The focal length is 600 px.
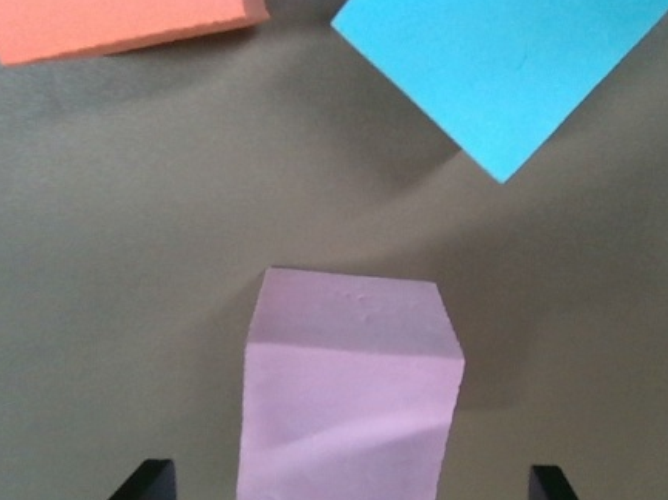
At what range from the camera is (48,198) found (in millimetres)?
219

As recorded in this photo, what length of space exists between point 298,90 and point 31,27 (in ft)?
0.271

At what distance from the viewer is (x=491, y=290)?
226 millimetres

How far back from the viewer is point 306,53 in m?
0.200

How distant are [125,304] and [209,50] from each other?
0.322 ft

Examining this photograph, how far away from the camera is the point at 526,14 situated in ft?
0.458

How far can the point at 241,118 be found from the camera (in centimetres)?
20.8

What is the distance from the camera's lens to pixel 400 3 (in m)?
0.140

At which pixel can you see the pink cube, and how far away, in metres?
(347, 395), 0.174 metres

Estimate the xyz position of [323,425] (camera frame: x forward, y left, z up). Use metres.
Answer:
(0.178, 0.003, -0.052)

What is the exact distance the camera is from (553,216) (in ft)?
0.706

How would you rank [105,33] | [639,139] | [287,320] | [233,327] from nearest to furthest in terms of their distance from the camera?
[105,33] → [287,320] → [639,139] → [233,327]

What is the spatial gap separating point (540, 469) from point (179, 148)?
0.153 m

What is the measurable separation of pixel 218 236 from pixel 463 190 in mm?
90

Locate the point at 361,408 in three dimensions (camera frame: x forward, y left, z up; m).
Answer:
(0.176, -0.008, -0.047)

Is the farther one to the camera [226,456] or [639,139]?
[226,456]

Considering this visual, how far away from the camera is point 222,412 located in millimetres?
246

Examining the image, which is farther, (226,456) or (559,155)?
(226,456)
